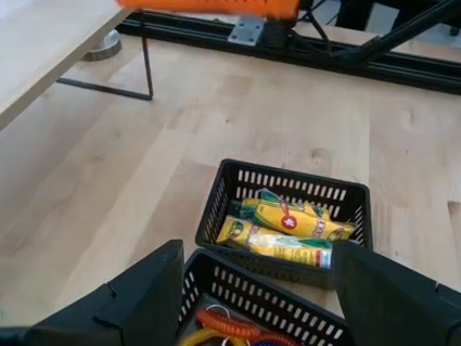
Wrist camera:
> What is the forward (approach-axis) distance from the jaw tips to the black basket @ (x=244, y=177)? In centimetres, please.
About 26.8 centimetres.
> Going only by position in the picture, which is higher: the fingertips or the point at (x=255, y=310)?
The fingertips.
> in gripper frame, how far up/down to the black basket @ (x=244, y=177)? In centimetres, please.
6.2 centimetres down.
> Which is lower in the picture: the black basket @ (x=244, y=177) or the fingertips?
The fingertips.
